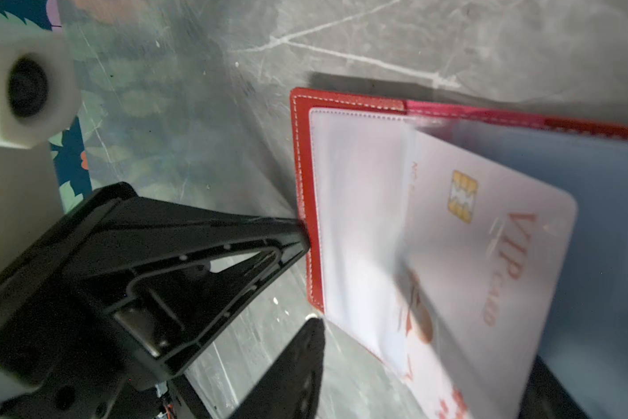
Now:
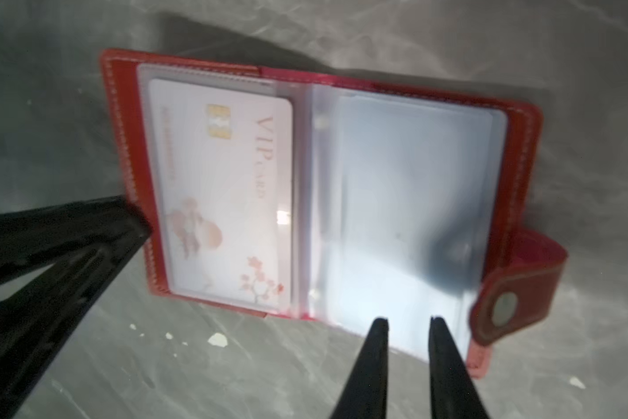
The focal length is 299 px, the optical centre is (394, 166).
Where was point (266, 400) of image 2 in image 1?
[347, 396]
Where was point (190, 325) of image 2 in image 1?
[295, 299]
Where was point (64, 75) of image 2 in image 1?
[227, 50]
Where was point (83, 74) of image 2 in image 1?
[239, 49]
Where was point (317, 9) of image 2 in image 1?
out of view
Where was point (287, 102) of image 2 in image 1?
moved
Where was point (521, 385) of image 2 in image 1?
out of view
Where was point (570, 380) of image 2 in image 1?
out of view
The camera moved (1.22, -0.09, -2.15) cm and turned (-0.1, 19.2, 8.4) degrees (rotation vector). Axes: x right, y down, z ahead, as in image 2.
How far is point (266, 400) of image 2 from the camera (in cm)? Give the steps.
In image 1: (347, 396)
Lens distortion: small, but non-square pixels can throw off triangulation
Depth ≈ 17.0 cm
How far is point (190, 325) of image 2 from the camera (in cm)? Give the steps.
In image 1: (295, 299)
Lens distortion: small, but non-square pixels can throw off triangulation
Depth ≈ 16.9 cm
